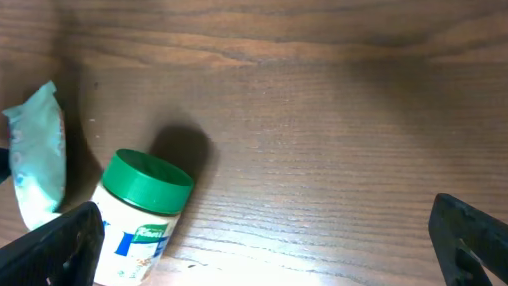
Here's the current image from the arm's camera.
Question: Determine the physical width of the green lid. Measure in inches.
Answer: 2.4in

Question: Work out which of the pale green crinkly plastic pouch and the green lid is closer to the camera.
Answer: the green lid

